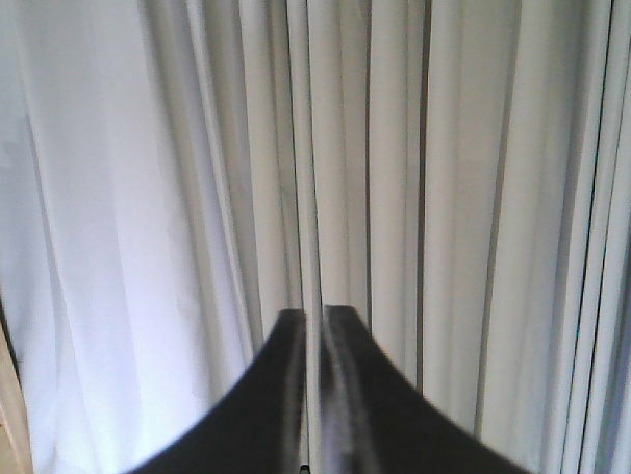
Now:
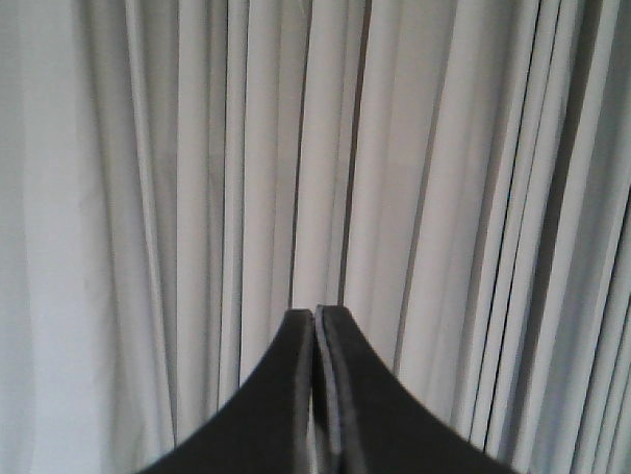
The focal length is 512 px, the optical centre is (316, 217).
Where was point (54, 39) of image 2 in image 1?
[132, 77]
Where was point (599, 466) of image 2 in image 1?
out of view
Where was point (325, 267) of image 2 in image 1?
[402, 272]
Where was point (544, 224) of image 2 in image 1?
out of view
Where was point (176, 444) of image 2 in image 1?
hidden
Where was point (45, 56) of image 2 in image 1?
[125, 94]
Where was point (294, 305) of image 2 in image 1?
[373, 311]
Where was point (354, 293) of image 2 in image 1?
[433, 297]
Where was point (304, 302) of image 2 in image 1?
[383, 308]
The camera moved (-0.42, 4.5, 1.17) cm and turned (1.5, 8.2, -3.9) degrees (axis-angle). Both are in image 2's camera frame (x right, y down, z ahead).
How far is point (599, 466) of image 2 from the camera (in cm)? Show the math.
In image 1: out of view, so can't triangulate
Depth by eye: about 116.3 cm
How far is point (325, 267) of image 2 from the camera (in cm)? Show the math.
In image 1: (402, 272)
Lens distortion: small
With the camera's turn undone = (402, 272) rotated by (-1.5, -8.2, 3.9) degrees = (324, 288)
Disparity in y = 288 - 267 = 21 px
Pixels from centre = 288 - 217 = 71 px
Depth = (focal length * move down - pixels from centre * move ahead) / disparity = (512 * 4.5 - 71 * 1.17) / 21 = (2304 - 83.07) / 21 = 2220.93 / 21 = 105.8 cm
